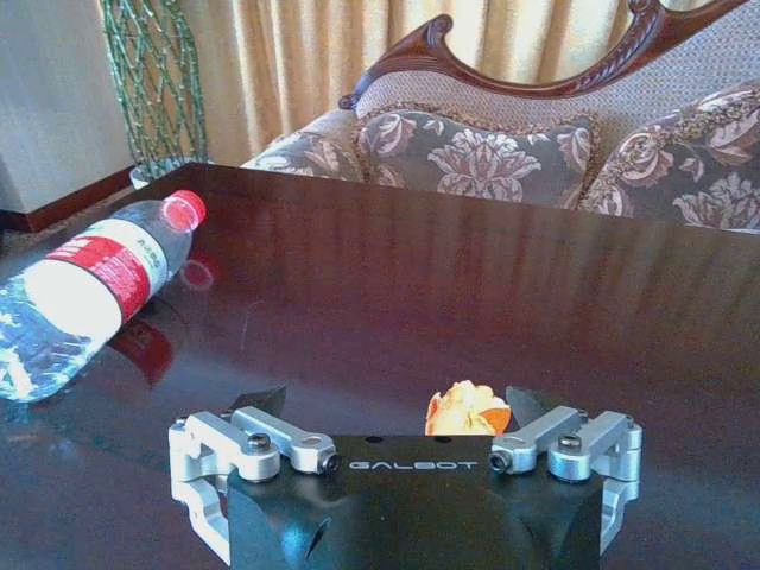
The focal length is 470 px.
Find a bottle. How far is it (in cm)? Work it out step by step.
Location: (69, 302)
Edge pixels: (53, 250), (125, 322)
Size in the image = sqrt((125 - 53)^2 + (322 - 250)^2) = 102 px
True size: about 6.0 cm
Depth = focal length * true size / size in the image = 470 * 6.0 / 102 = 27.6 cm
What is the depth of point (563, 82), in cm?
146.2
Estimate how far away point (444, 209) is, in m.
0.470
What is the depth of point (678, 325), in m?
0.318
